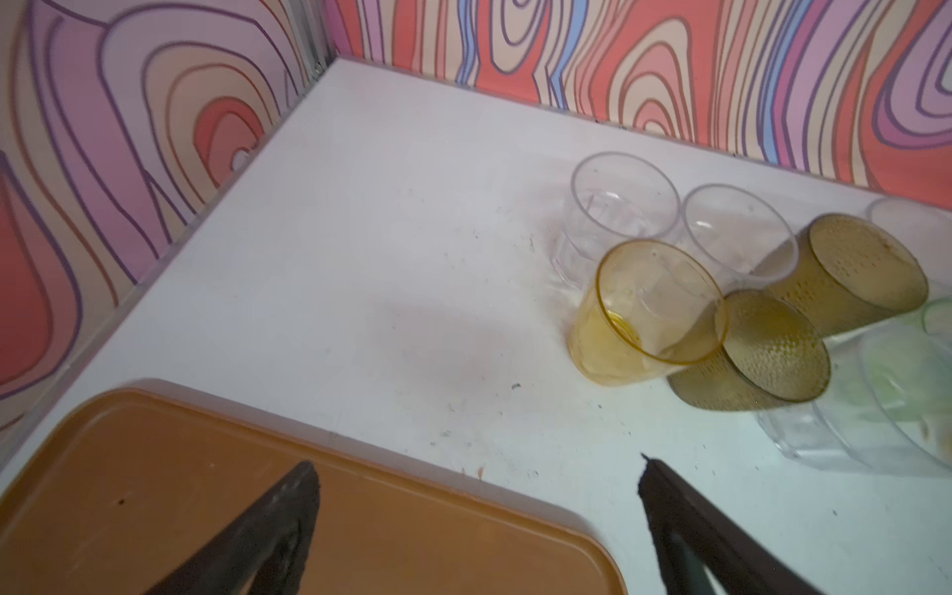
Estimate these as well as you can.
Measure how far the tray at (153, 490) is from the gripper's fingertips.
about 25.4 cm
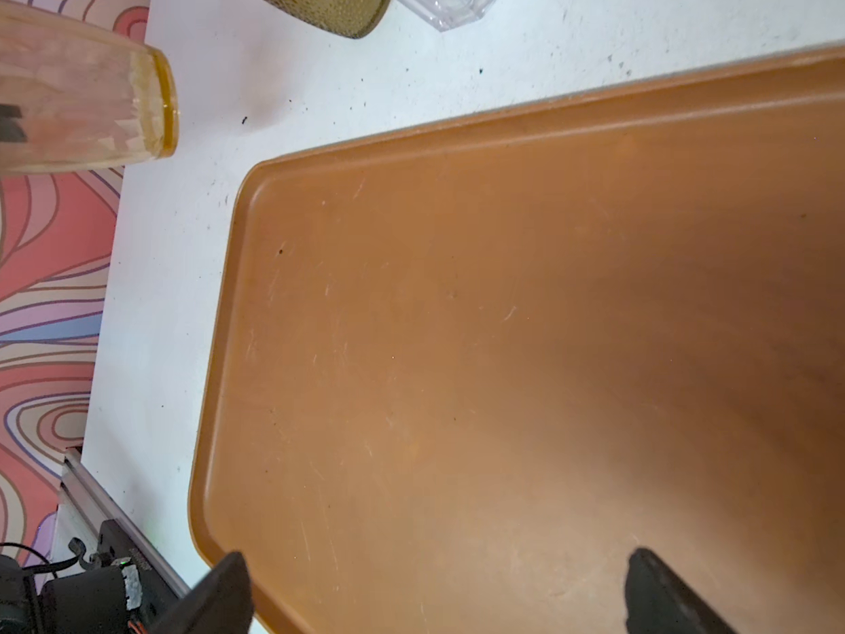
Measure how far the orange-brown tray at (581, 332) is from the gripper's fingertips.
about 11.0 cm
